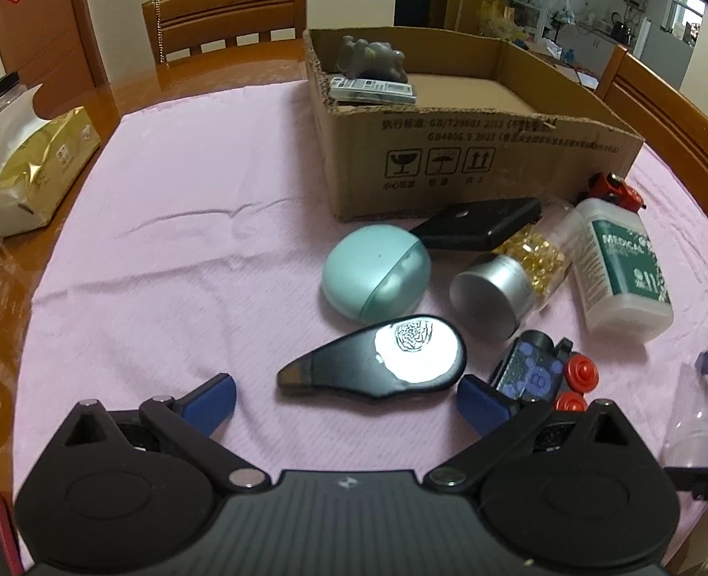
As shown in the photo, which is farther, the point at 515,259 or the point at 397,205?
the point at 397,205

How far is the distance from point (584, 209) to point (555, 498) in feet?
0.649

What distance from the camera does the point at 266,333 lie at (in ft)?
0.541

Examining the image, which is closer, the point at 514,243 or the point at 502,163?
the point at 514,243

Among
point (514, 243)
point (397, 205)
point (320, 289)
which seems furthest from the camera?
point (397, 205)

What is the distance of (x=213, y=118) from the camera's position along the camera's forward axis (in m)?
0.292

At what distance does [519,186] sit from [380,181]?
0.101m

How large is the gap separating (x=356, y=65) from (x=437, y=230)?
22.4cm

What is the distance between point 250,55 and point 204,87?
5.39 inches

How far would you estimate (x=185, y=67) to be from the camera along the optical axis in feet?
1.367

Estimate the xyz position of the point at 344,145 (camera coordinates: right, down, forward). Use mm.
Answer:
(-5, -72, 163)

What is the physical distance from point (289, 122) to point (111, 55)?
2.126 meters

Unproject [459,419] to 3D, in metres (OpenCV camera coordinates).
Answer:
(0.049, 0.060, 0.144)

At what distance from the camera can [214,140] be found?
26.6cm

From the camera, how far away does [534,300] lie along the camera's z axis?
144mm

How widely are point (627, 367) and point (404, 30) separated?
0.390 m

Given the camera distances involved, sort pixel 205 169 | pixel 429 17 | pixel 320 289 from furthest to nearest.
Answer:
1. pixel 429 17
2. pixel 205 169
3. pixel 320 289

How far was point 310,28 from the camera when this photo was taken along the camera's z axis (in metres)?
1.542

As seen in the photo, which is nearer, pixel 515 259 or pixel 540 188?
pixel 515 259

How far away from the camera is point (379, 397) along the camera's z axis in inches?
5.42

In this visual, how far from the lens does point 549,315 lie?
0.178 m

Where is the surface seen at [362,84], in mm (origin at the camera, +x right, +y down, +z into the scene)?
(9, -191, 280)

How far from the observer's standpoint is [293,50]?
43.6 centimetres
